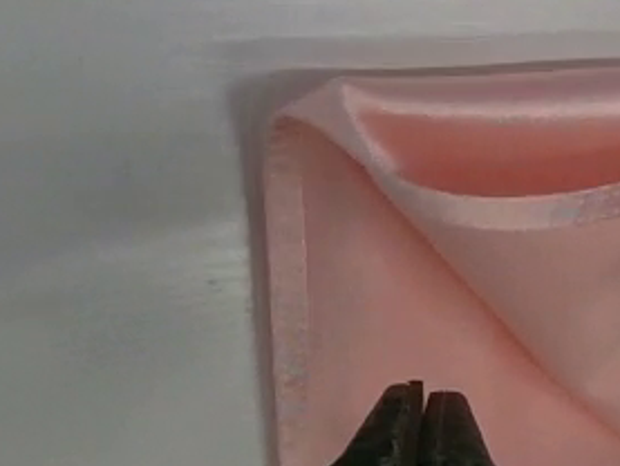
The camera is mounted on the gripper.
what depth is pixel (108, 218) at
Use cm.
approx. 18.3 centimetres
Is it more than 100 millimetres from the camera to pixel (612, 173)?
yes
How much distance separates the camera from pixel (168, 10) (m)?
approx. 0.174 metres
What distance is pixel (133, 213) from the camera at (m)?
approx. 0.184 metres
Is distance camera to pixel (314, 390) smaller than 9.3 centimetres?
no
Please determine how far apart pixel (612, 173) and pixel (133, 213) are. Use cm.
approx. 11.6 centimetres
